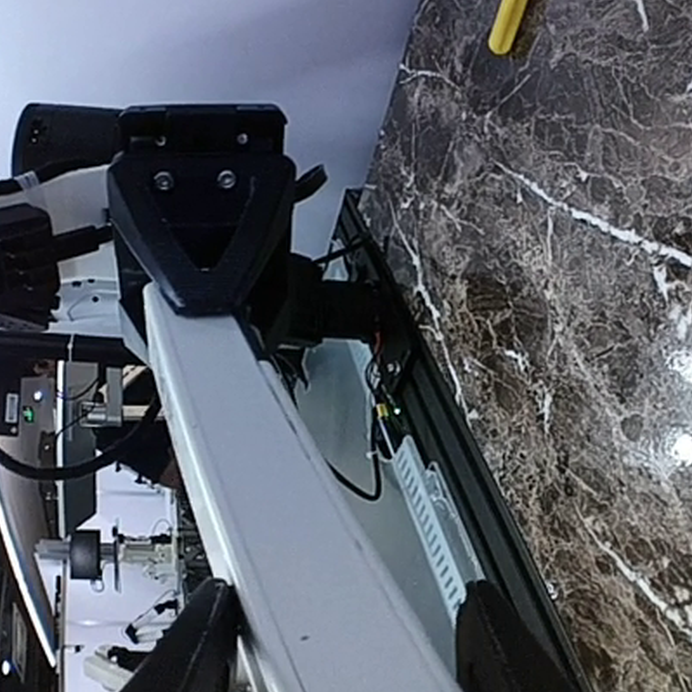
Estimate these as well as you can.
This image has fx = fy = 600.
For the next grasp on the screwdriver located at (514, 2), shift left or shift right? Right.
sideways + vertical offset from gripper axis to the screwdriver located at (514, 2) Right by 126 millimeters; up by 124 millimeters.
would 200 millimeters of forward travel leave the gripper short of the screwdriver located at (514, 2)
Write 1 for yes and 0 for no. 1
